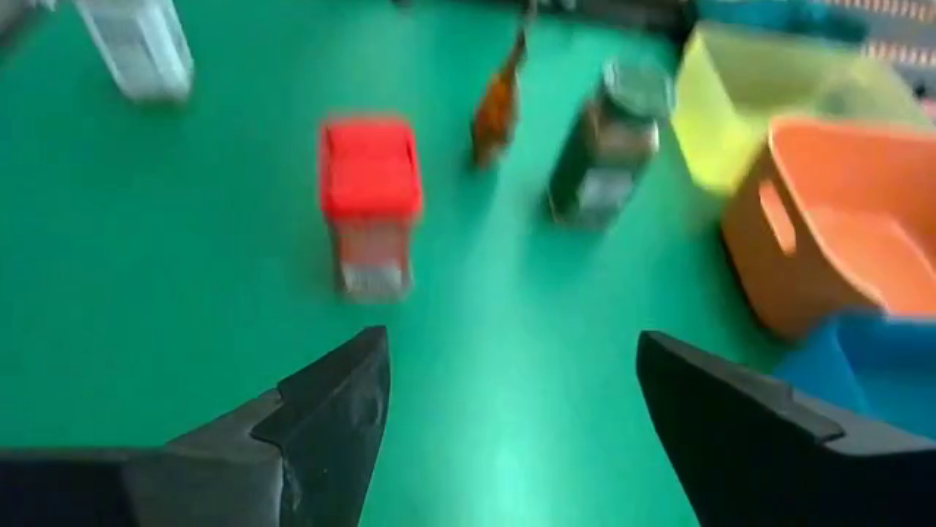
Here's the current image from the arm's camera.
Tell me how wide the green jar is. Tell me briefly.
Roughly 5.0 cm.
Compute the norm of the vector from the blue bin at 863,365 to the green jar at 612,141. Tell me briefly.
Close to 21.7 cm.
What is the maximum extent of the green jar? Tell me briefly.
Estimated 10.7 cm.
